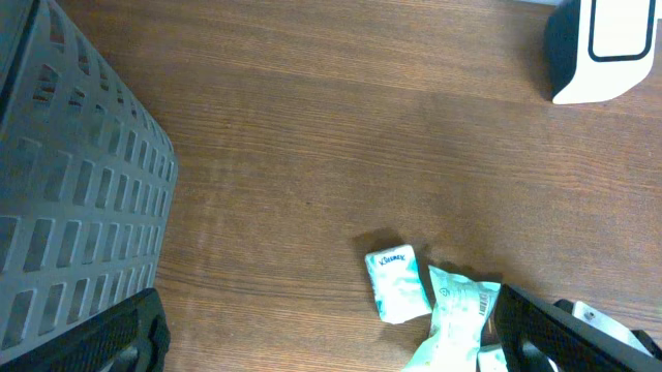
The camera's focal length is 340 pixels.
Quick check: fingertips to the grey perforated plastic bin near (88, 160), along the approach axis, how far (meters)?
Approximately 0.127 meters.
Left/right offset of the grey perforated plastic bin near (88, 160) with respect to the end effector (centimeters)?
It's 15.6 centimeters left.
